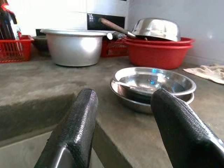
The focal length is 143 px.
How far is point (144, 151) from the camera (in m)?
0.181
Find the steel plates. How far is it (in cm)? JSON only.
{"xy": [154, 86], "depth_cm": 32.5}
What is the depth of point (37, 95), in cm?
30.5
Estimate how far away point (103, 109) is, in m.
0.266
